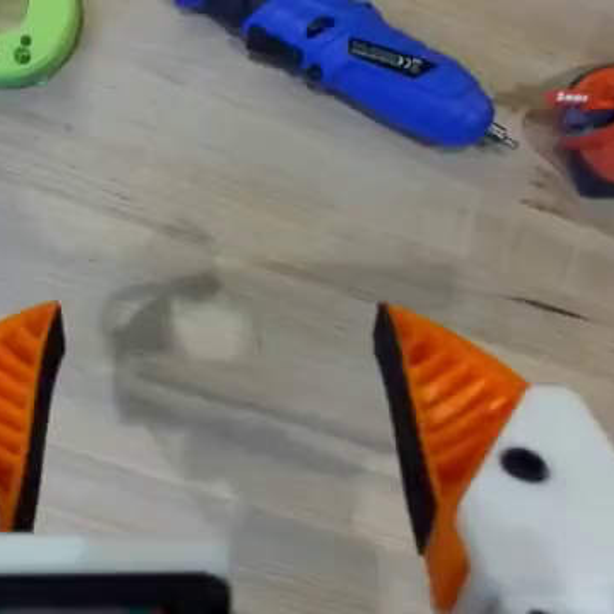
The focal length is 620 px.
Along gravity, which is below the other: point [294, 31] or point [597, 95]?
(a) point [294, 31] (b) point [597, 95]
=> a
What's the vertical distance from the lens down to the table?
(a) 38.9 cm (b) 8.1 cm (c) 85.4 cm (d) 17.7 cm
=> a
